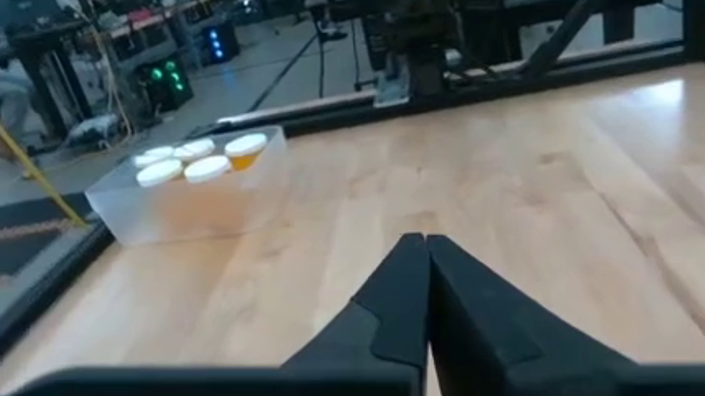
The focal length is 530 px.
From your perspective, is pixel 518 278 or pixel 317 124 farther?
pixel 317 124

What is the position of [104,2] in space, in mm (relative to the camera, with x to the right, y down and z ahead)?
(-1966, -1553, 4216)

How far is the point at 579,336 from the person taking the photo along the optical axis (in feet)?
0.21

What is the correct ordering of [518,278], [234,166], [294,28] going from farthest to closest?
[294,28] → [234,166] → [518,278]

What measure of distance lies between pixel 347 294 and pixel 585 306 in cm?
16.5

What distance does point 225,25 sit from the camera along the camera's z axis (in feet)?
15.39

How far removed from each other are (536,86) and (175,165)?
47.0 centimetres

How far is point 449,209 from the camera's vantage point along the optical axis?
0.48 m

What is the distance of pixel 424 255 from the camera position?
9.5cm

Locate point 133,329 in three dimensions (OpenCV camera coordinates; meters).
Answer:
(-0.168, 0.101, 0.424)

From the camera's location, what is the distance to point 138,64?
4.15 m

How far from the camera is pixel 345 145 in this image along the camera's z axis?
2.255 ft

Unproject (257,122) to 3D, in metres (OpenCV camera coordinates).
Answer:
(-0.147, -0.118, 0.830)

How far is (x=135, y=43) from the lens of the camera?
4.26 meters

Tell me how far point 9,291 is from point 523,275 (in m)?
2.66

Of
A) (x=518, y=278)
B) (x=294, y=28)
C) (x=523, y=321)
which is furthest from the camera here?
(x=294, y=28)

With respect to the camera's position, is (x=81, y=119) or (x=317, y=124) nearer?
(x=317, y=124)

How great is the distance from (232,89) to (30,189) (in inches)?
61.15

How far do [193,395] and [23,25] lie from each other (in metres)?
4.46

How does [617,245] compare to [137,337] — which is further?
[137,337]

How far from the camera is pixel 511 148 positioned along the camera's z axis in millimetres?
559

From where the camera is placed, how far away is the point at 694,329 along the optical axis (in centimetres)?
29.0

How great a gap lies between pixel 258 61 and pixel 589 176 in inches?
176.46
